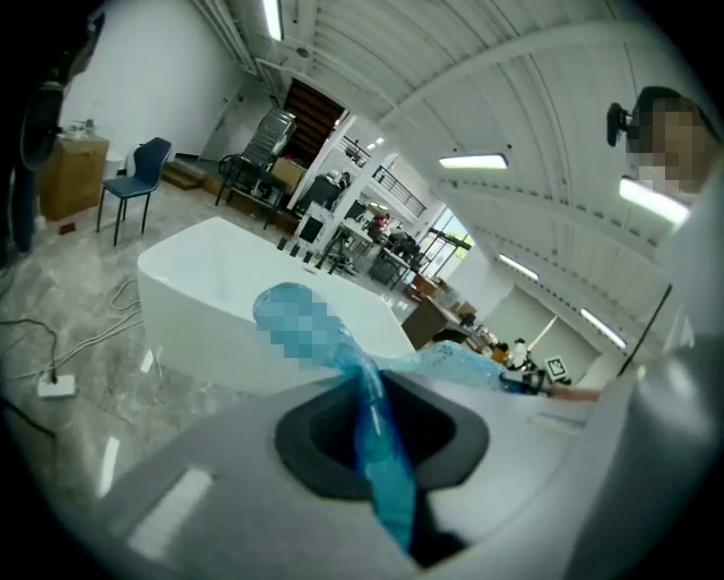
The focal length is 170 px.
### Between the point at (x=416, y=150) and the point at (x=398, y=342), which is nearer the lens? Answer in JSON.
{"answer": "point at (x=398, y=342)"}

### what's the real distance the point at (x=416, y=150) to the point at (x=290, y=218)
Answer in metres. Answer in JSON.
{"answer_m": 3.54}

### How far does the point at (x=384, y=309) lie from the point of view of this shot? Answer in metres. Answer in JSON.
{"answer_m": 1.76}

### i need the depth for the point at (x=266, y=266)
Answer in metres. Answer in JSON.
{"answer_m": 1.05}

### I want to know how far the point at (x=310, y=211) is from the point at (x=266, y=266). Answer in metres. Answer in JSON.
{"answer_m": 2.62}

